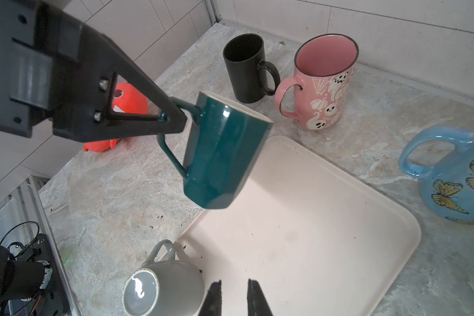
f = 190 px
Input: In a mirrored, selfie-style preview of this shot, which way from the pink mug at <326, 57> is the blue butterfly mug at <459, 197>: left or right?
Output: left
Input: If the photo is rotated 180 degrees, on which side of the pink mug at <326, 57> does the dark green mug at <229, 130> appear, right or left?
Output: right
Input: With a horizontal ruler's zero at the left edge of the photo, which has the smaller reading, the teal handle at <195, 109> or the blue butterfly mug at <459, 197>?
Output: the teal handle
